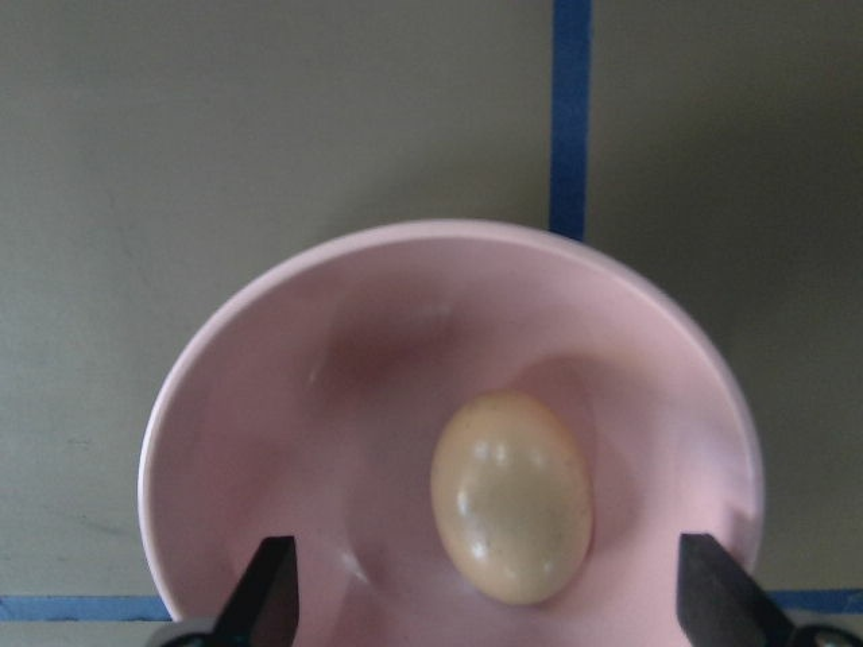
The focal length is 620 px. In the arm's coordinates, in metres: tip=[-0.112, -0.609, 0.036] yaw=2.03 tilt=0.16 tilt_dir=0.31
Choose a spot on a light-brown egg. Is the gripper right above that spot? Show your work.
Light-brown egg: pixel (514, 496)
Going straight down, the gripper lands at: (483, 549)
Offset right in the picture ≈ 0.008 m
Offset up in the picture ≈ 0.014 m
Picture right, in the arm's axes = (cos(yaw), sin(yaw)) = (cos(2.03), sin(2.03)) = (-0.443, 0.896)
Picture up, in the arm's axes = (-sin(yaw), cos(yaw)) = (-0.896, -0.443)
Move = offset right × picture right + offset up × picture up = 0.008 × (-0.443, 0.896) + 0.014 × (-0.896, -0.443) = (-0.016, 0.001) m
Target = tip + move = (-0.112, -0.609) + (-0.016, 0.001) = (-0.128, -0.608) m
Length of the move = √((-0.016)² + 0.001²) = 0.016 m
Lined up (within 0.02 m)? 0.016 < 0.02, so yes
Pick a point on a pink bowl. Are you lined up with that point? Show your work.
Pink bowl: pixel (271, 336)
Going straight down, the gripper lands at: (483, 549)
Offset right in the picture ≈ -0.049 m
Offset up in the picture ≈ 0.059 m
Picture right, in the arm's axes = (cos(yaw), sin(yaw)) = (cos(2.03), sin(2.03)) = (-0.443, 0.896)
Picture up, in the arm's axes = (-sin(yaw), cos(yaw)) = (-0.896, -0.443)
Move = offset right × picture right + offset up × picture up = -0.049 × (-0.443, 0.896) + 0.059 × (-0.896, -0.443) = (-0.031, -0.070) m
Target = tip + move = (-0.112, -0.609) + (-0.031, -0.070) = (-0.143, -0.679) m
Length of the move = √((-0.031)² + (-0.070)²) = 0.077 m
Lined up (within 0.02 m)? 0.077 ≥ 0.02, so no
